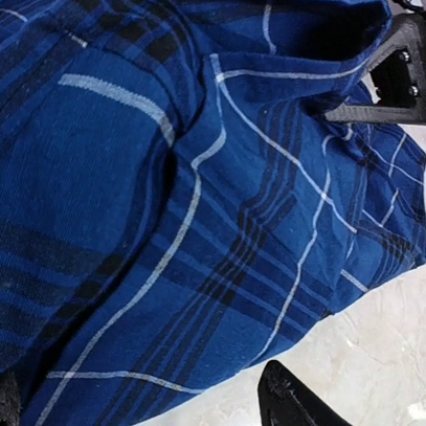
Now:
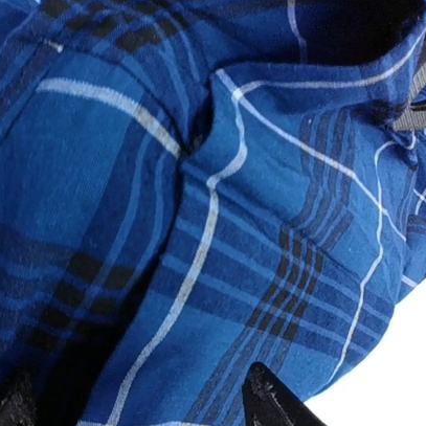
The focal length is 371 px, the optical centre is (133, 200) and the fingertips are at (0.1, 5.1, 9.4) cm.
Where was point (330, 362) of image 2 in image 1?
[263, 330]
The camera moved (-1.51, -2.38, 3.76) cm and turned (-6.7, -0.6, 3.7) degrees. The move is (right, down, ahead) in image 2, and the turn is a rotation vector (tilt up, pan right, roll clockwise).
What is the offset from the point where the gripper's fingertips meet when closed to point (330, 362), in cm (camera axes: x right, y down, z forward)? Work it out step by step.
In image 1: (263, 330)
Lens distortion: too large to triangulate
Depth ≈ 13.5 cm
Right of the camera ≈ 8.6 cm
Down from the camera ≈ 7.1 cm
From the fingertips = (right, down, depth) - fingertips = (8.6, 7.1, 13.5) - (0.1, 5.1, 9.4) = (8.5, 2.0, 4.1) cm
Would closing now pinch that exact spot? no
